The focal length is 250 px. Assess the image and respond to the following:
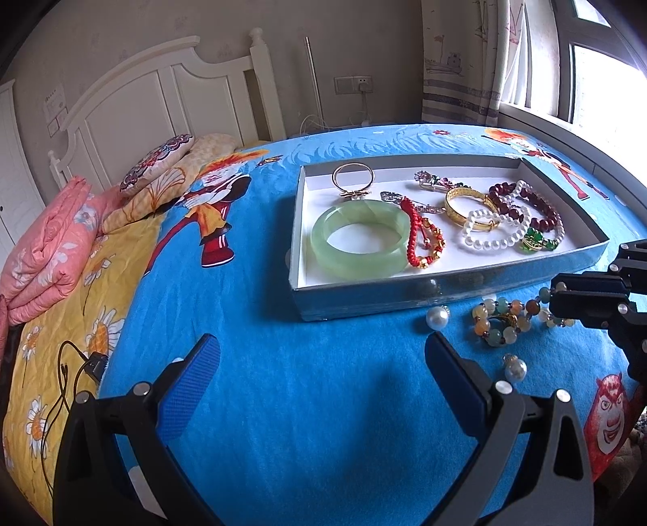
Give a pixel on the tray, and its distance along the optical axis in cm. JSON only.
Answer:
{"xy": [445, 287], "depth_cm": 13.2}

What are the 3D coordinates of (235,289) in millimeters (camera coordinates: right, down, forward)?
(-66, 17, 181)

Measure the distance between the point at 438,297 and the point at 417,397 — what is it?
0.060 metres

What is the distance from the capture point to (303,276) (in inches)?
6.46

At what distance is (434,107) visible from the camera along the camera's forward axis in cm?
74.4

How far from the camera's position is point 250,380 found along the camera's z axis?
128 millimetres

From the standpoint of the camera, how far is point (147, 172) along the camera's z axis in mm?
686

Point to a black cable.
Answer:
[78,373]

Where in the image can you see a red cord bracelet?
[421,239]

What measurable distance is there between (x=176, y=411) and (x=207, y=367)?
0.032 m

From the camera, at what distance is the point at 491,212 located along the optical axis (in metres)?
0.183

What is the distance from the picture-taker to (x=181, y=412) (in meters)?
0.070

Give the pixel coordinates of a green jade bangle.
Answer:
(360, 239)

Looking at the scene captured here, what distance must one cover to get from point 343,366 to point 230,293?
0.333 ft

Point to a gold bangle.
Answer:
(469, 206)

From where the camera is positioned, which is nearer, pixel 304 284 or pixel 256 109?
pixel 304 284

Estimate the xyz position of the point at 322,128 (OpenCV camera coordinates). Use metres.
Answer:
(-0.004, -0.596, 0.970)

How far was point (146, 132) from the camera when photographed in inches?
34.38

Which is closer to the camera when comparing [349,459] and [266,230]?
[349,459]

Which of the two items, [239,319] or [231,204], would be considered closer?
[239,319]

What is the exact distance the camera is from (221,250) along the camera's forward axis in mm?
218

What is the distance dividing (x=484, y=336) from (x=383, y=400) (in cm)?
7.1
